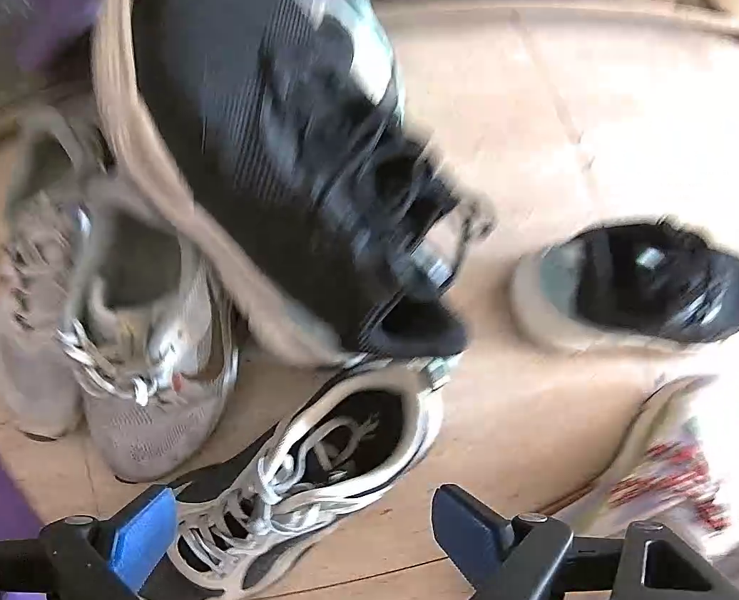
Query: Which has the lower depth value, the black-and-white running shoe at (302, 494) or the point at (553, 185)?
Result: The black-and-white running shoe at (302, 494) is closest.
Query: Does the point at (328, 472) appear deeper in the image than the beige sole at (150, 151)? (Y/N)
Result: Y.
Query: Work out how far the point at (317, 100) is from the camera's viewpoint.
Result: 7.7 in.
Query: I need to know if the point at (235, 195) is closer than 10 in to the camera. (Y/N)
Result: Y.
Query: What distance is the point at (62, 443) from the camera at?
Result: Roughly 14.2 in from the viewpoint.
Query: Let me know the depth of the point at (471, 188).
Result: Somewhere near 16.6 in.
